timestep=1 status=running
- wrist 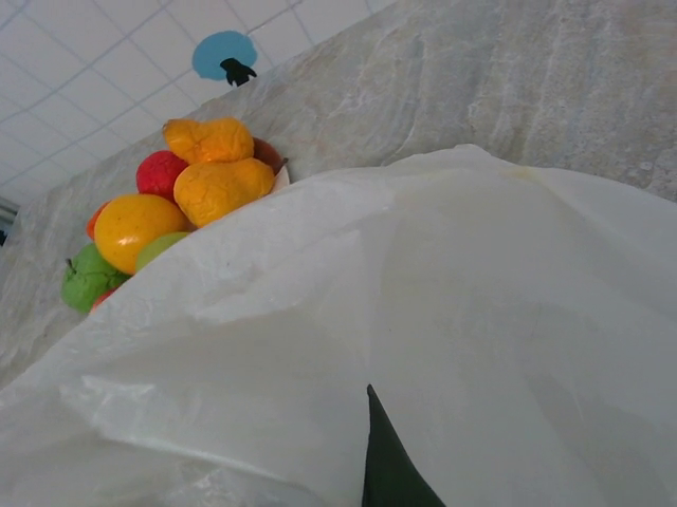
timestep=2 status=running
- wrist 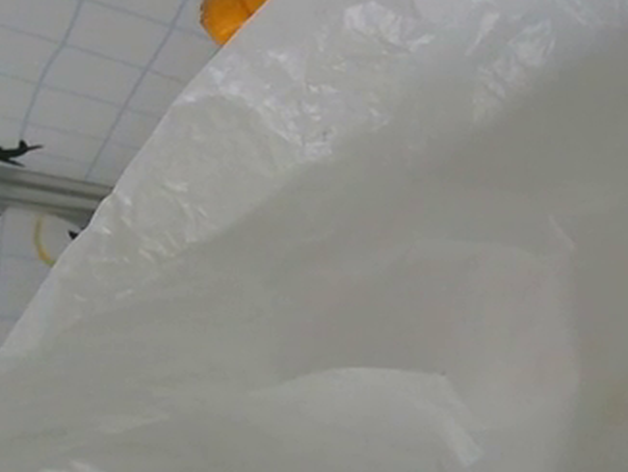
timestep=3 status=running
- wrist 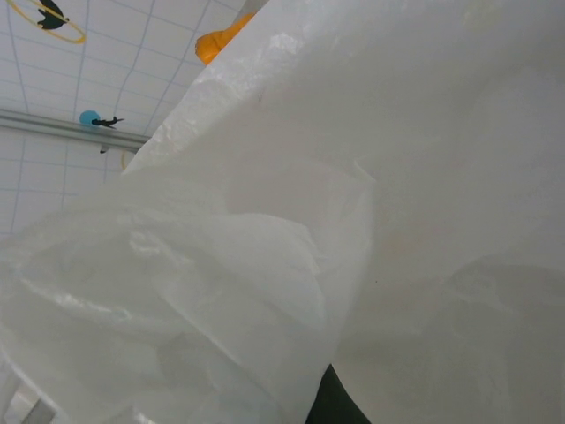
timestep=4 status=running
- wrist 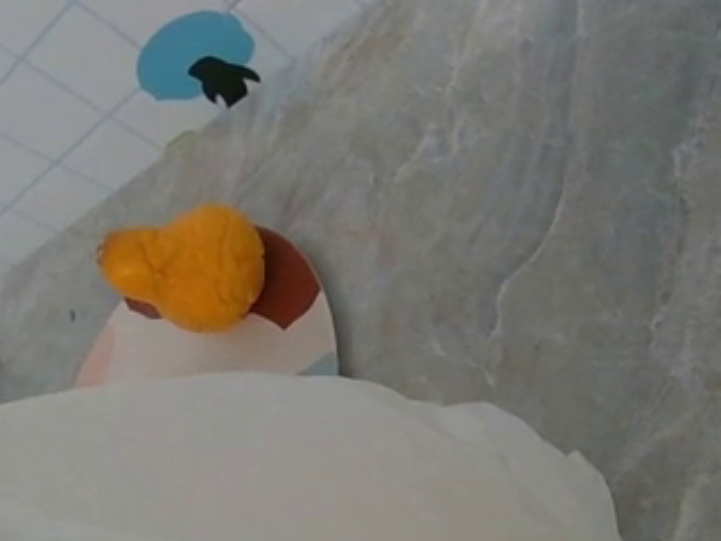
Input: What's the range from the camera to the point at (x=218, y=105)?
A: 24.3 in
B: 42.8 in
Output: A
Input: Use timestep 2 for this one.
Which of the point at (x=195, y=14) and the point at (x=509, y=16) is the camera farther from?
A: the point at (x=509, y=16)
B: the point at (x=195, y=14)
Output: B
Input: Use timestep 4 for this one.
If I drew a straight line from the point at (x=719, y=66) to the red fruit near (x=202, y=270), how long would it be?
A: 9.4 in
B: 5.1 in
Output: A
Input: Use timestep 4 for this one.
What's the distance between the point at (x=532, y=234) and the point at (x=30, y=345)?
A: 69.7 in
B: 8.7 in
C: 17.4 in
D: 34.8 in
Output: C
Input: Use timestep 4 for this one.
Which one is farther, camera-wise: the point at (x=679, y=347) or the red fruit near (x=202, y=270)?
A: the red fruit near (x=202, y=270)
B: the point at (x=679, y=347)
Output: A
